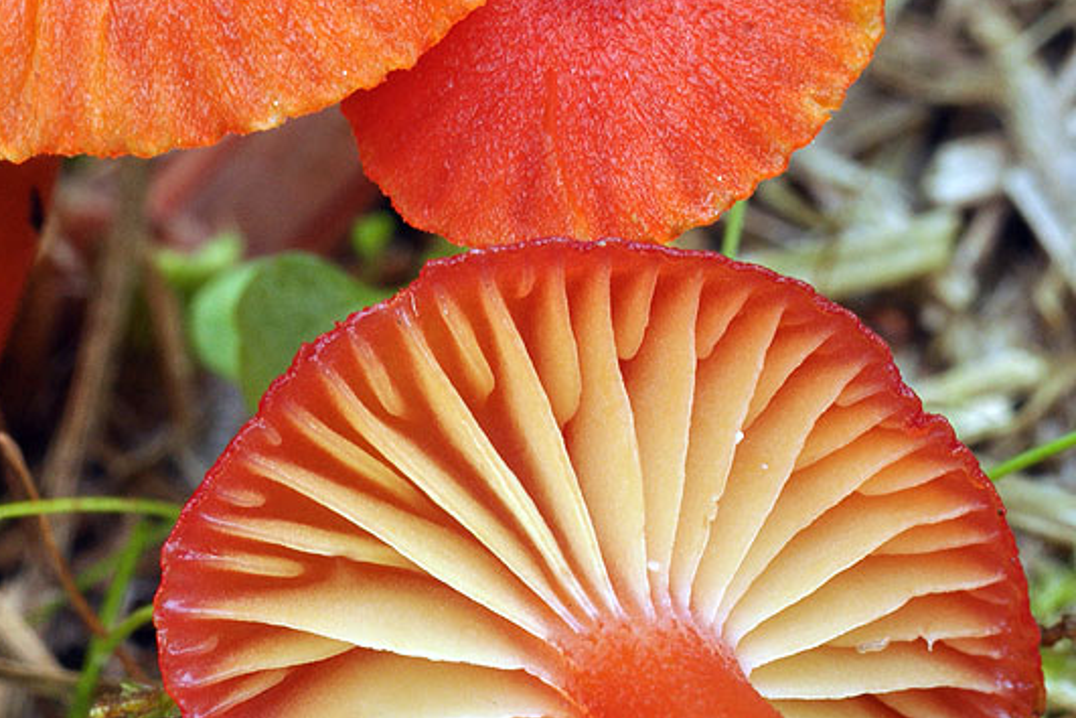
Please estimate how far the red mushroom cap at (602, 650) lies from the twig at (100, 341).
[A] 1.3 inches
[B] 2.6 inches
Answer: [A] 1.3 inches
